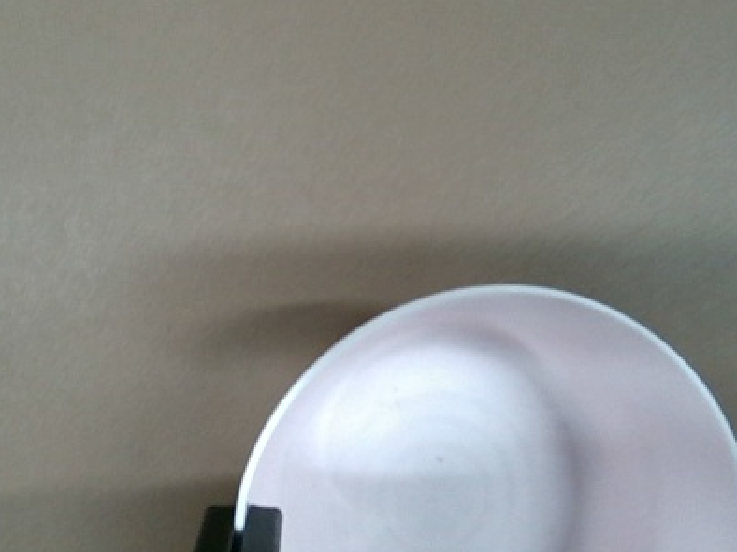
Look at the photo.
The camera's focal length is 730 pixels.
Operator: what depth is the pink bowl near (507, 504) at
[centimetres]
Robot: approximately 19.3 centimetres
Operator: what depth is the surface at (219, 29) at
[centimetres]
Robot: approximately 19.6 centimetres
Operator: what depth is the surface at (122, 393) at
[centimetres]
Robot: approximately 19.2 centimetres
